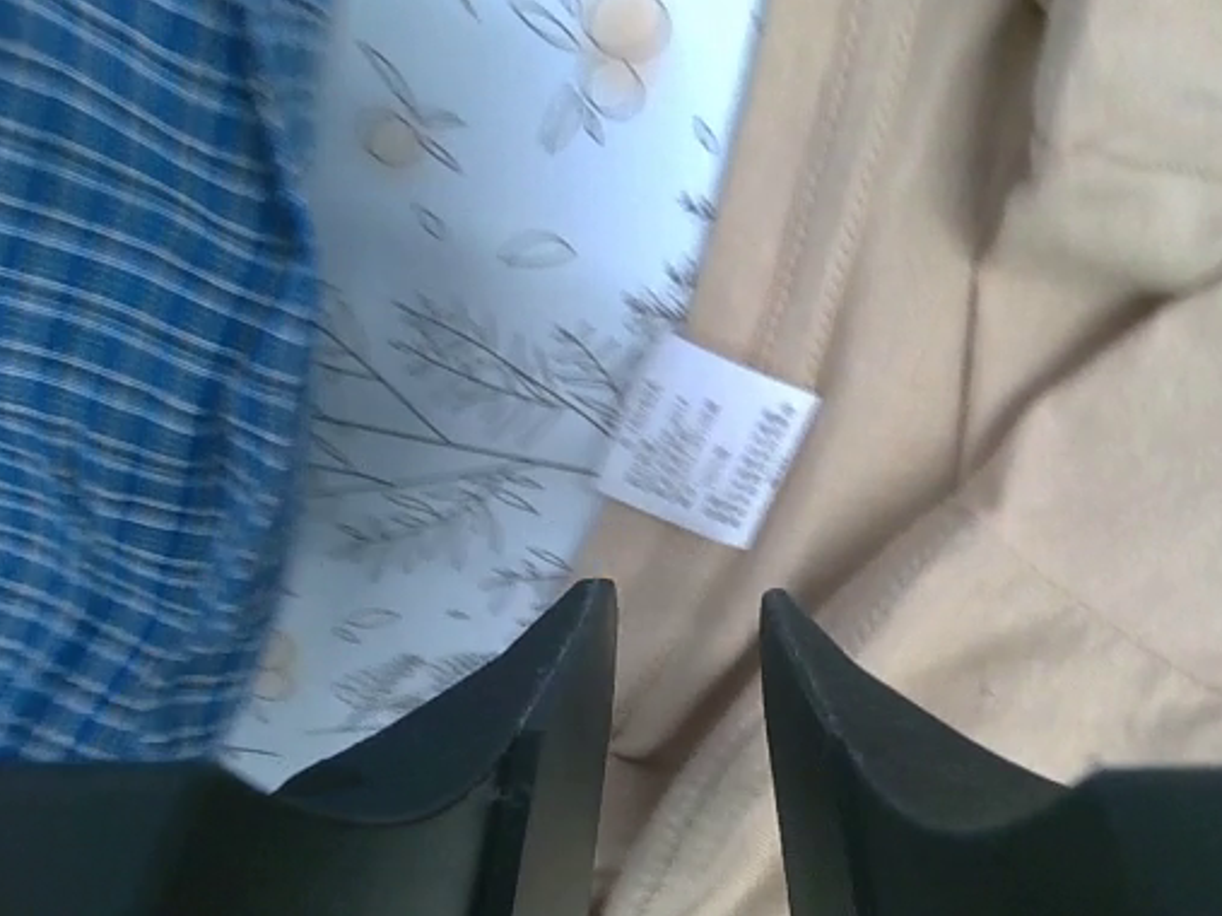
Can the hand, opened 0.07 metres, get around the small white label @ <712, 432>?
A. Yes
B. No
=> A
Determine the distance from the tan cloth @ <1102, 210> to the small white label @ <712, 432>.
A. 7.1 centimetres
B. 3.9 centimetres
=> A
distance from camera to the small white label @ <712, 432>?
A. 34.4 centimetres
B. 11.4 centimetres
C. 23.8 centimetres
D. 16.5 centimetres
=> D
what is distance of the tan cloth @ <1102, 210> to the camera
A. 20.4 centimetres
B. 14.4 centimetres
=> B
